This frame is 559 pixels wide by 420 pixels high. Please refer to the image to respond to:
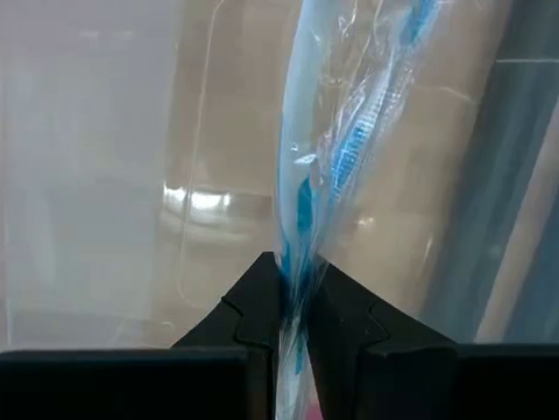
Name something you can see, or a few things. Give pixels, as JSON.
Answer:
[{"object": "wrapped blue toothbrush", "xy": [324, 175]}]

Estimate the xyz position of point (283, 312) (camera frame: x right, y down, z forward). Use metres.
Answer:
(0.001, 0.023, 0.084)

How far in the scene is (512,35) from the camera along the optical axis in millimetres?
169

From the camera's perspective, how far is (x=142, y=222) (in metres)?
0.175

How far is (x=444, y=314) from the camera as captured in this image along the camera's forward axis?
21.0 centimetres

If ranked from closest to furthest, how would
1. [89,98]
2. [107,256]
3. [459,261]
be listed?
[89,98]
[107,256]
[459,261]

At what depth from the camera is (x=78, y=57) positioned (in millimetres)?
150

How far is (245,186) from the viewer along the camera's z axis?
176 millimetres

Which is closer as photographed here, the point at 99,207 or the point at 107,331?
the point at 99,207

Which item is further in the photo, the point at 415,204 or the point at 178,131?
the point at 415,204

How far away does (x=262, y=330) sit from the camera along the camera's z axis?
0.064m

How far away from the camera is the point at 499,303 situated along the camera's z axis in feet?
0.696

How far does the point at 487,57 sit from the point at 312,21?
8.1cm

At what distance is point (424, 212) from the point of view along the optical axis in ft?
0.630

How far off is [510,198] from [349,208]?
0.083 m

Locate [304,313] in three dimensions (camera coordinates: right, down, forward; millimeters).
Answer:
(6, 26, 95)

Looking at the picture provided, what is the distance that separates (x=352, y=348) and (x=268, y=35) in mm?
135

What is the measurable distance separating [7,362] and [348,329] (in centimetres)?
5.0
